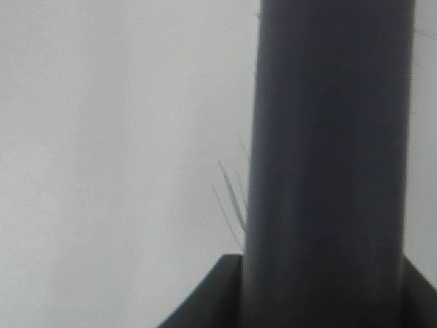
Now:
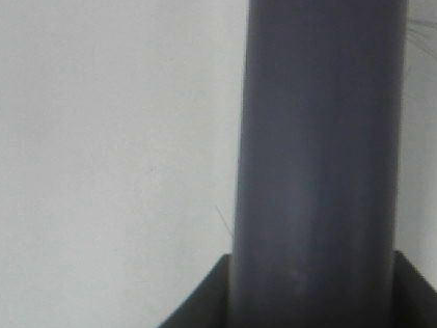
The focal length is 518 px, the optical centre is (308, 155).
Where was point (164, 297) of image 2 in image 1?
[97, 314]
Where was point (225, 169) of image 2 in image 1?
[175, 202]
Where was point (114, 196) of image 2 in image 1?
[63, 214]
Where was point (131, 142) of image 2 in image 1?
[88, 165]
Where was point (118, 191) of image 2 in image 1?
[68, 210]
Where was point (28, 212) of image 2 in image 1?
out of view
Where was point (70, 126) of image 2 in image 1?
[29, 141]
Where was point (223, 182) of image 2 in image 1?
[171, 213]
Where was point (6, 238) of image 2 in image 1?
out of view
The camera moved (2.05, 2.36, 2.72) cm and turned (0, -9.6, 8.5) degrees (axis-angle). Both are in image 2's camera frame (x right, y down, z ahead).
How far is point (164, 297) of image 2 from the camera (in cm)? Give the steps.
Same point in image 1: (97, 314)
Lens distortion: small
With the camera's turn undone = (97, 314) rotated by (0, 9.6, -8.5) degrees = (216, 328)
Shift in x = 216 - 164 = 52 px
Pixels from centre = 216 - 308 = -92 px
Depth = (focal length × move right - pixels from centre × move ahead) / shift = (518 × 2.05 - (-92) × 2.72) / 52 = (1061.9 - (-250.24)) / 52 = 1312.14 / 52 = 25.2 cm
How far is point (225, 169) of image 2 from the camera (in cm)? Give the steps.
Same point in image 1: (175, 202)
Lens distortion: small
With the camera's turn undone = (175, 202) rotated by (0, 9.6, -8.5) degrees = (272, 213)
Shift in x = 272 - 225 = 47 px
Pixels from centre = 272 - 308 = -36 px
Depth = (focal length × move right - pixels from centre × move ahead) / shift = (518 × 2.05 - (-36) × 2.72) / 47 = (1061.9 - (-97.92)) / 47 = 1159.82 / 47 = 24.7 cm
